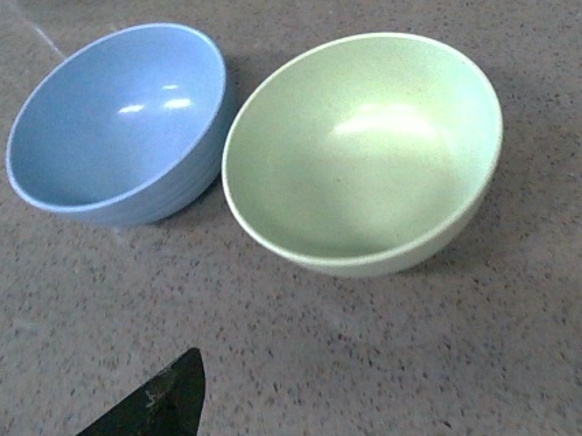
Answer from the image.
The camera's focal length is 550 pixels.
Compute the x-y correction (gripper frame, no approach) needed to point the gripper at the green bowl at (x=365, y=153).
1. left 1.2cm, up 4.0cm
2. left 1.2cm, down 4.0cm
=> 2.
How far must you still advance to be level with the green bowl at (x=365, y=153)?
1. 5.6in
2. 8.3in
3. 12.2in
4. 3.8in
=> 2.
